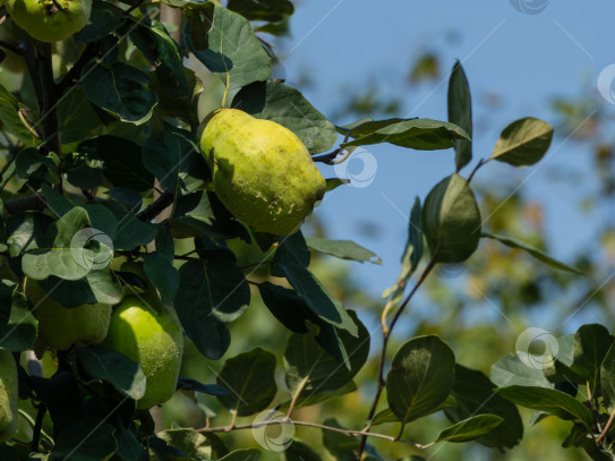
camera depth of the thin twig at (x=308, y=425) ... 108 cm.
